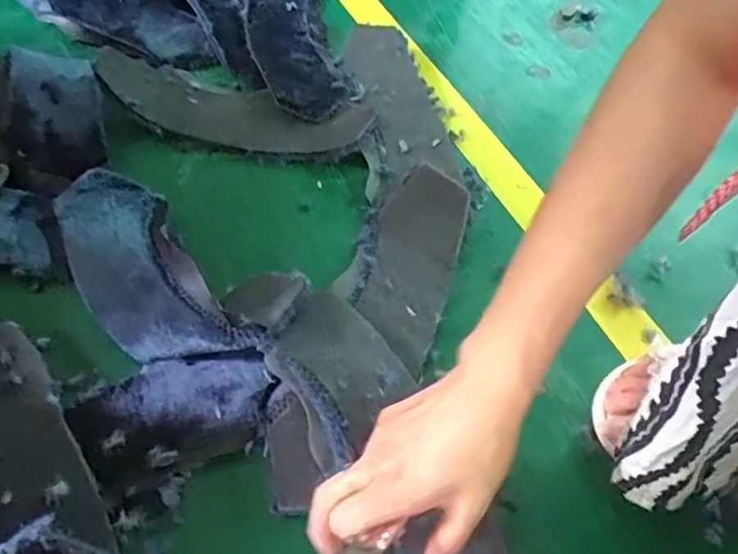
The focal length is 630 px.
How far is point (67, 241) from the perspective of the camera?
0.54m

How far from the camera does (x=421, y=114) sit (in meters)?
0.68

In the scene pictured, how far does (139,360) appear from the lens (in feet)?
1.65

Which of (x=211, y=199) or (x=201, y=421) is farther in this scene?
(x=211, y=199)

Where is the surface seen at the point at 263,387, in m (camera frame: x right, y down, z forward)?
(-0.081, 0.084, 0.480)

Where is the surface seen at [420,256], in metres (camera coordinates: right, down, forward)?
(0.045, -0.018, 0.551)

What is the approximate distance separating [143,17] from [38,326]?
389 millimetres

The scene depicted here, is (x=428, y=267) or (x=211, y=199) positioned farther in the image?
(x=211, y=199)

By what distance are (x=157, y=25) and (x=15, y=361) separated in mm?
422

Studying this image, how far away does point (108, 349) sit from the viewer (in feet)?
1.68

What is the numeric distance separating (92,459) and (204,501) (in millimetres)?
83

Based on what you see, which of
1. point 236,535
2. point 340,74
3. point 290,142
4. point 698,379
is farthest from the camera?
point 340,74

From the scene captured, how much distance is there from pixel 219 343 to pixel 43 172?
0.27 m

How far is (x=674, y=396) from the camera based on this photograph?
0.31m

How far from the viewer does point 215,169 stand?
2.064 feet

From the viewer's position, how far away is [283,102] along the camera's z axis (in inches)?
25.03

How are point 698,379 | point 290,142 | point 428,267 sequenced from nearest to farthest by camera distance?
point 698,379 → point 428,267 → point 290,142

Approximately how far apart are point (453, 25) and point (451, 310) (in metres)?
0.44

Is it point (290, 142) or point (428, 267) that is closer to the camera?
point (428, 267)

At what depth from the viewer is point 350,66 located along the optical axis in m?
0.70

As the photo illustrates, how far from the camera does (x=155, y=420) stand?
0.47 m

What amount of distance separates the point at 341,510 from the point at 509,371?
130mm

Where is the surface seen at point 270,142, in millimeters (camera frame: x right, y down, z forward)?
(-99, -135, 625)
